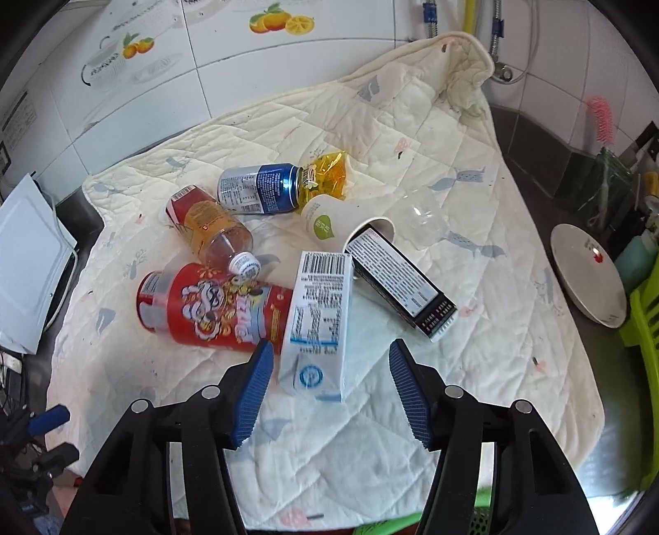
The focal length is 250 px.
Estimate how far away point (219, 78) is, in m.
0.286
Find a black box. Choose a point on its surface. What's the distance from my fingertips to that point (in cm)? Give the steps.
Where the fingertips would meet: pixel (331, 349), depth ≈ 12.9 cm
Black box: pixel (400, 284), depth ≈ 23.0 cm
Forward = object depth - fingertip depth = 23.0 - 12.9 = 10.1 cm
Right of the fingertips ≈ 6.5 cm
Down from the fingertips ≈ -3.2 cm
Straight-line distance = √(forward² + right² + down²) = √(10.1² + 6.5² + (-3.2)²) = 12.4 cm
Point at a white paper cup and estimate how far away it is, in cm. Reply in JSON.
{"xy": [330, 222], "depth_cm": 23.2}
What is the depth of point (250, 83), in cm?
30.7
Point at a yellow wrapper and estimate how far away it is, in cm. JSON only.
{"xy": [325, 177], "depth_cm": 31.6}
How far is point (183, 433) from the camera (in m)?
0.054
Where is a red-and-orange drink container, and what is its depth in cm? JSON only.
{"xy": [210, 226], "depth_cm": 24.2}
